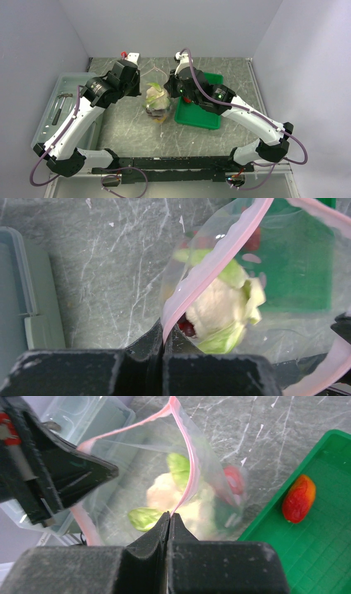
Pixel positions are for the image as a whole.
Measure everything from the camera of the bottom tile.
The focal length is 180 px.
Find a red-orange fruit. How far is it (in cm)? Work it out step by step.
Location: (299, 498)
Endpoints: (287, 520), (311, 479)
Apparent size = √((311 - 287)² + (520 - 479)²) = 48 px
Actual size ≈ 10.8 cm
Depth = focal length · actual size / apparent size = 180 · 10.8 / 48 = 40.5 cm
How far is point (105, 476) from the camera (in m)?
0.215
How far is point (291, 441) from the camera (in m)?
0.479
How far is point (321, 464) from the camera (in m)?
0.439
